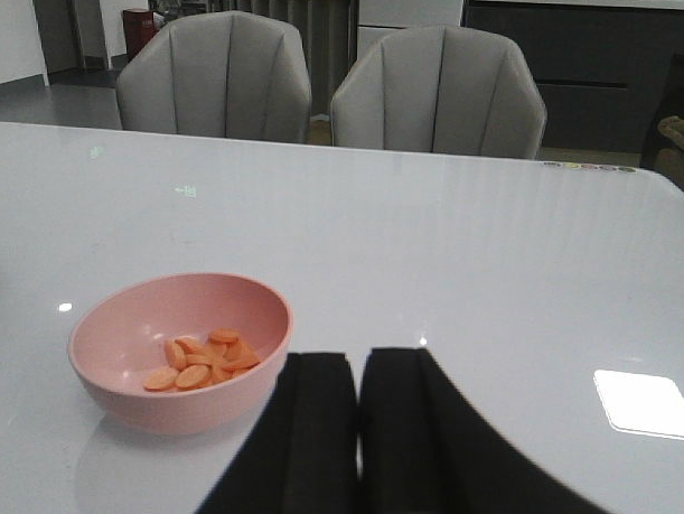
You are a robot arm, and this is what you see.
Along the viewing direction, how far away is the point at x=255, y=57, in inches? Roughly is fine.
Maybe 52 inches.
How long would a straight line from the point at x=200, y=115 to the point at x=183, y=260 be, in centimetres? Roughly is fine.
The distance is about 91 centimetres.
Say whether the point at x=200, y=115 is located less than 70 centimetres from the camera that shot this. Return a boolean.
false
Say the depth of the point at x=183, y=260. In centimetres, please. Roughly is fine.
The depth is 55 centimetres.
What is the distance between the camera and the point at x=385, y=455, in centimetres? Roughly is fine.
Maybe 9 centimetres.
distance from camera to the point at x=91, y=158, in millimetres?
Its depth is about 819 millimetres.
